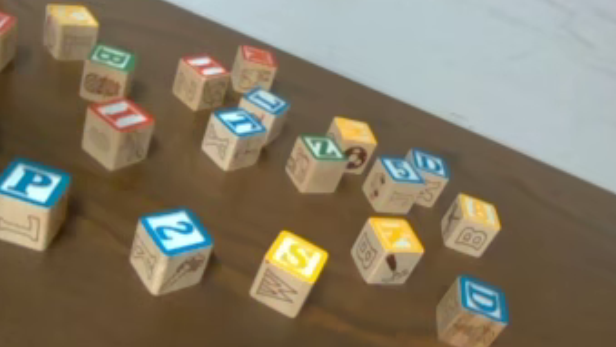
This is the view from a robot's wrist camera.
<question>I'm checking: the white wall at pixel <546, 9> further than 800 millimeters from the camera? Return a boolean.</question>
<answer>false</answer>
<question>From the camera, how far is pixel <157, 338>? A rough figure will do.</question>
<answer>281 millimeters</answer>
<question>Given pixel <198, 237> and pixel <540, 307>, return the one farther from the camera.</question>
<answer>pixel <540, 307></answer>
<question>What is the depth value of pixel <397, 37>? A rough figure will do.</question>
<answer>591 millimeters</answer>
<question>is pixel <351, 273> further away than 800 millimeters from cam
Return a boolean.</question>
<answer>false</answer>
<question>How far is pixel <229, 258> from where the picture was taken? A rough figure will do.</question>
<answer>344 millimeters</answer>
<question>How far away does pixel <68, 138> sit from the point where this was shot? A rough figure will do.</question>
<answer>380 millimeters</answer>
